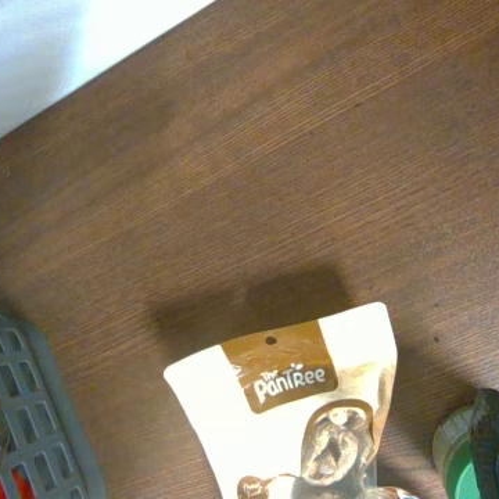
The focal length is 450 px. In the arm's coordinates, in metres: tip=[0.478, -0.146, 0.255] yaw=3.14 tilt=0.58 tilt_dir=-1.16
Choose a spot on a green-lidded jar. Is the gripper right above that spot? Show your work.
Green-lidded jar: pixel (449, 456)
Spot straight below the gripper: (326, 330)
Gap right in the picture ~ 0.076 m
Gap up in the picture ~ -0.077 m
Picture right, in the arm's axes = (cos(yaw), sin(yaw)) = (cos(3.14), sin(3.14)) = (-1.000, 0.002)
Picture up, in the arm's axes = (-sin(yaw), cos(yaw)) = (-0.002, -1.000)
Move = gap right * picture right + gap up * picture up = 0.076 * (-1.000, 0.002) + (-0.077) * (-0.002, -1.000) = (-0.076, 0.077) m
New position = tip + move = (0.478, -0.146) + (-0.076, 0.077) = (0.402, -0.069) m
Distance to move = sqrt((-0.076)**2 + 0.077**2) = 0.108 m
Lined up (within 0.02 m)? 0.108 >= 0.02, so no
